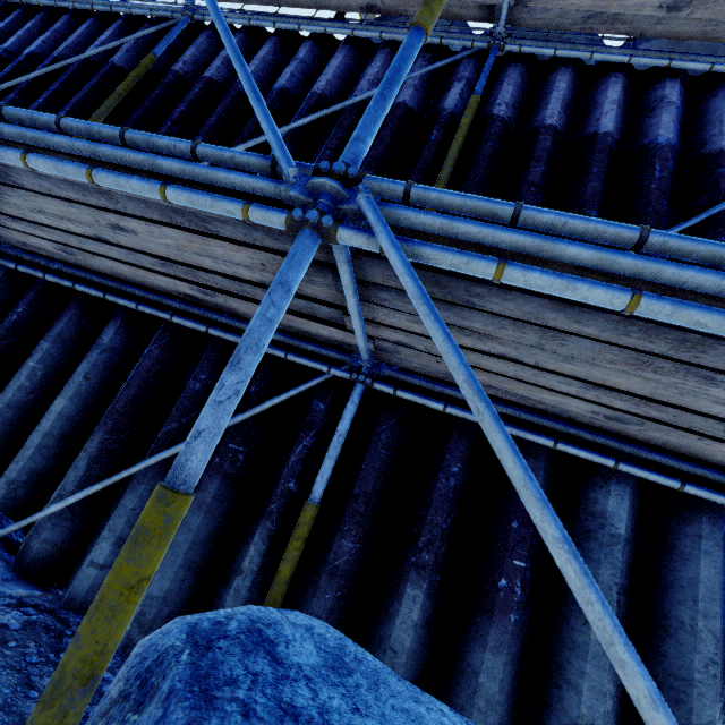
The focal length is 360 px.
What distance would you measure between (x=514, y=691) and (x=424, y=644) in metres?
0.53

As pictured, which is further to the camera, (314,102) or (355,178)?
(314,102)

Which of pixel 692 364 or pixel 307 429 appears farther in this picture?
pixel 307 429

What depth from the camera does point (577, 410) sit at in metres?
2.05

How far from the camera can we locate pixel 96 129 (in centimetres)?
149

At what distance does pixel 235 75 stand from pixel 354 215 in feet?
16.0

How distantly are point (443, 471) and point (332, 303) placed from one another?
4.30 ft

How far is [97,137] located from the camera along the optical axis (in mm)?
1510

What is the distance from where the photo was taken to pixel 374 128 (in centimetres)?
133

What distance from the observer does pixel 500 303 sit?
1.44 metres

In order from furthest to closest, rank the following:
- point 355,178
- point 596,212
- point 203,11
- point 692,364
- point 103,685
point 203,11, point 596,212, point 103,685, point 692,364, point 355,178

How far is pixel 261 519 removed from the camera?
240 cm

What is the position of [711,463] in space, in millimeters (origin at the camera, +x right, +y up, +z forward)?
(2163, -628, 2244)

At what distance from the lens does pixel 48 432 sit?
2809 mm

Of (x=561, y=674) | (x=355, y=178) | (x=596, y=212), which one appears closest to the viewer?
(x=355, y=178)

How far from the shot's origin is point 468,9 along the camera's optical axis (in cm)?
382

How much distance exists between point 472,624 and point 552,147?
13.0 feet

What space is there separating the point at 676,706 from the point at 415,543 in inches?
59.1

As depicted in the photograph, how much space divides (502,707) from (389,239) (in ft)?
8.11

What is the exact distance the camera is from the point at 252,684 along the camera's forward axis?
0.85 m

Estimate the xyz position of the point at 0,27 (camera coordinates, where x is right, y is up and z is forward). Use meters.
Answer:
(-5.43, 5.02, 5.44)

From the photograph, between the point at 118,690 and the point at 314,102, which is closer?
the point at 118,690

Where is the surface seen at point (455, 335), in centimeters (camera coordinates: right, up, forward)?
(47, 13, 181)
